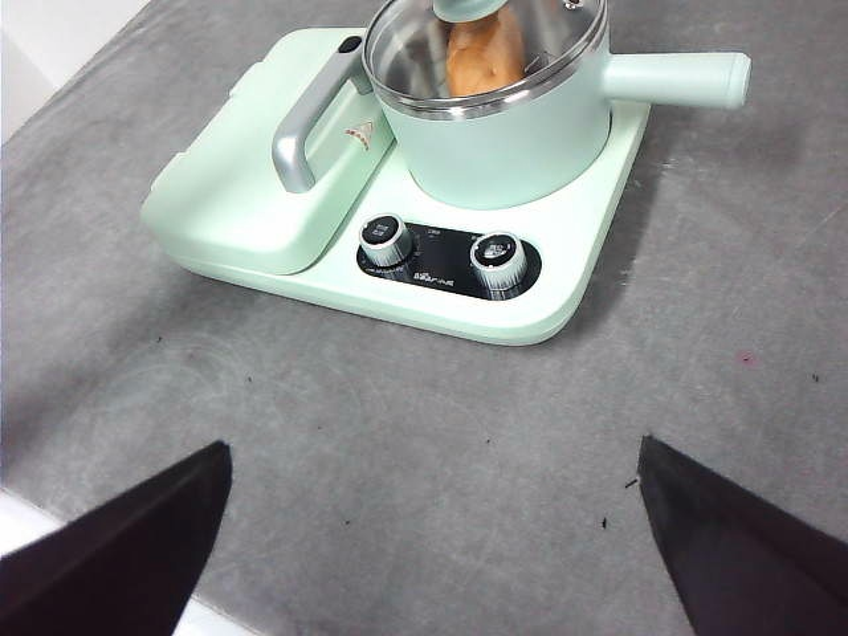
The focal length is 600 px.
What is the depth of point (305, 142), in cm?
42.0
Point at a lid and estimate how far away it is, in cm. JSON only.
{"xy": [411, 52], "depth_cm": 41.6}
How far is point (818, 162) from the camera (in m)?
0.429
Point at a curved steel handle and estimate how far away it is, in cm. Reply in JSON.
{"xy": [342, 66], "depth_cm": 43.8}
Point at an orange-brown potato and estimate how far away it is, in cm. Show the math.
Location: (486, 45)
Edge pixels: (447, 60), (522, 43)
Size in the image = sqrt((522 - 447)^2 + (60 - 43)^2) = 77 px
True size: about 5.0 cm
Distance = focal length * true size / size in the image = 600 * 5.0 / 77 = 39.0 cm
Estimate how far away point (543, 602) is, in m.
0.319
